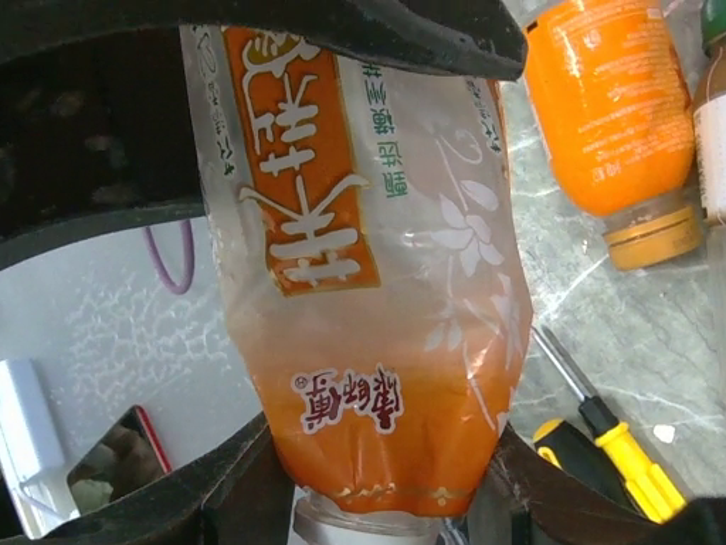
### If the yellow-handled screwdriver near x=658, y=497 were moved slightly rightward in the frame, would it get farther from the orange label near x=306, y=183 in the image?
yes

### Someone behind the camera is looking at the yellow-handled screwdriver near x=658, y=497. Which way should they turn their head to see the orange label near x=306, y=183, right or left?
left

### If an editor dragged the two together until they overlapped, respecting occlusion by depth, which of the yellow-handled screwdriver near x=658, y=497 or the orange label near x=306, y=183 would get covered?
the yellow-handled screwdriver

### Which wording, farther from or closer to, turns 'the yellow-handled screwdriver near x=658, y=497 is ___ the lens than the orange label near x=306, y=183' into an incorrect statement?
closer to

